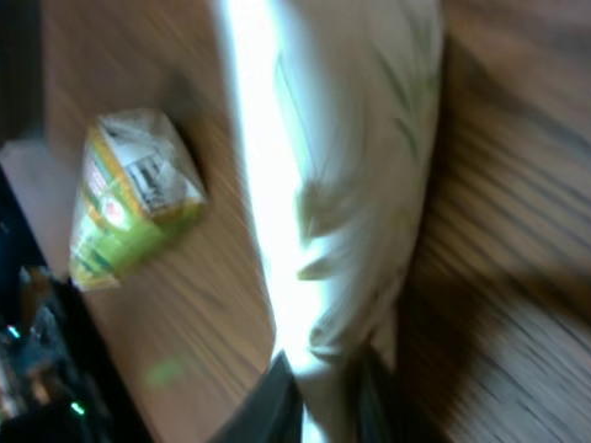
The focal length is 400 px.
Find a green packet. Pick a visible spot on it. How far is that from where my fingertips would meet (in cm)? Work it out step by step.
Where the fingertips would meet: pixel (326, 366), depth ≈ 9.5 cm
Green packet: pixel (140, 192), depth ≈ 17.5 cm
Ahead = object depth - fingertip depth = 17.5 - 9.5 = 8.0 cm
Right of the fingertips ≈ -8.2 cm
Down from the fingertips ≈ -4.7 cm
Straight-line distance = √(ahead² + right² + down²) = √(8.0² + (-8.2)² + (-4.7)²) = 12.4 cm
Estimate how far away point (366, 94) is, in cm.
8.9
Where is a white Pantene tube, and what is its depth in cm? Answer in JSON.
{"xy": [335, 60], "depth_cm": 8.6}
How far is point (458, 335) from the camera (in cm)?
11.7
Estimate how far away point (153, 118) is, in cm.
19.3
